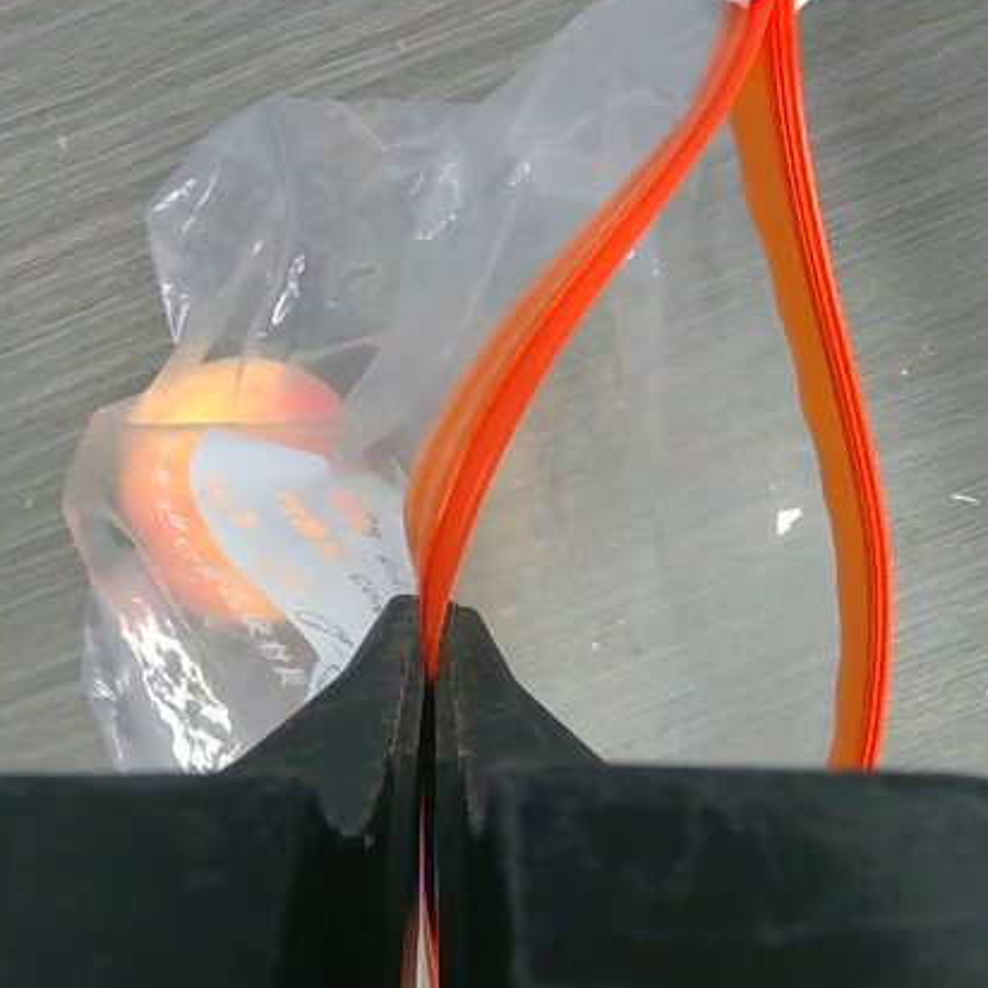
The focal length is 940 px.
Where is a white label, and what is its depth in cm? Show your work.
Position in the image: (308, 531)
Endpoints: (243, 573), (389, 486)
Span in the image = sqrt((389 - 243)**2 + (573 - 486)**2) = 170 px
Physical span ~ 6.1 cm
Distance = focal length * physical span / span in the image = 940 * 6.1 / 170 = 33.7 cm
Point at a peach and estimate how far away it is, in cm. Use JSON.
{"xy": [276, 399], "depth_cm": 34.0}
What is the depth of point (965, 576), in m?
0.34
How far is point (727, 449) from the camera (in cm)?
33.8
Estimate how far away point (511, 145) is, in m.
0.34
